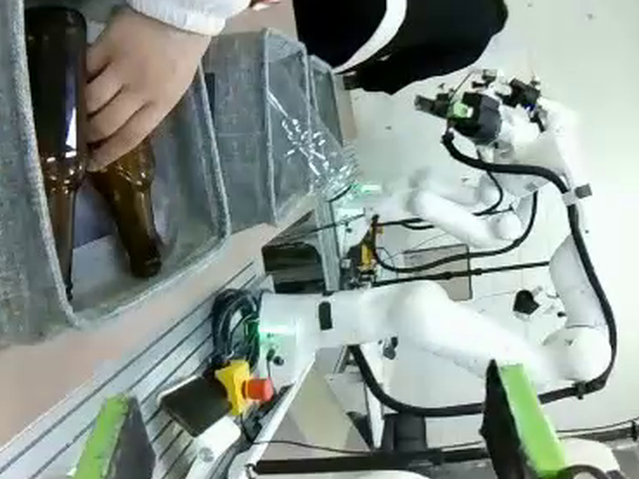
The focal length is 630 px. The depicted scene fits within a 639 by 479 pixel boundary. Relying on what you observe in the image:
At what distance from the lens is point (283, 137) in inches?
35.15

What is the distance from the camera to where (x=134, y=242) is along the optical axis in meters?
0.498

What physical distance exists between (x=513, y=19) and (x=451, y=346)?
2633mm

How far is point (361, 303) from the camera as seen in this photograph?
1208 mm

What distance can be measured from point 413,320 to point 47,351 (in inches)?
32.81

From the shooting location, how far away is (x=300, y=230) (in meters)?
2.267

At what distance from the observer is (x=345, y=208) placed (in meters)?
2.244

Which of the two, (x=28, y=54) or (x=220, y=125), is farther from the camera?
(x=220, y=125)

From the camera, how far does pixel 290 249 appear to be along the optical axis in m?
2.534

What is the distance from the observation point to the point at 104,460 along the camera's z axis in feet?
0.361

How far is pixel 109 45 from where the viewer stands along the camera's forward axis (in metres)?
0.397

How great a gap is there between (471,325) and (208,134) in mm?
762

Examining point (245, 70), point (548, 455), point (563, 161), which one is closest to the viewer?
point (548, 455)

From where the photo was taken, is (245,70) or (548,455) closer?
(548,455)

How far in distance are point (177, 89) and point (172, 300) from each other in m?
0.263

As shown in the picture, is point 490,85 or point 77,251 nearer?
point 77,251

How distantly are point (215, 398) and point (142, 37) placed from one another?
65.1 cm

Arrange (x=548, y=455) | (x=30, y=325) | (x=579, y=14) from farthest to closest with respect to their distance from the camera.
(x=579, y=14)
(x=30, y=325)
(x=548, y=455)

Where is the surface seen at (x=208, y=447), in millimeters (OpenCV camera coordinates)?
(-151, 288, 826)

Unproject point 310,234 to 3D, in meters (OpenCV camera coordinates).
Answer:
(-0.031, -0.018, 2.249)

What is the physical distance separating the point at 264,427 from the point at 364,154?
2535 mm

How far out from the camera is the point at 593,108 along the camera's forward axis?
3.158 m

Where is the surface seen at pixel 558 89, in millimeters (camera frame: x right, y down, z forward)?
(1311, -815, 3200)
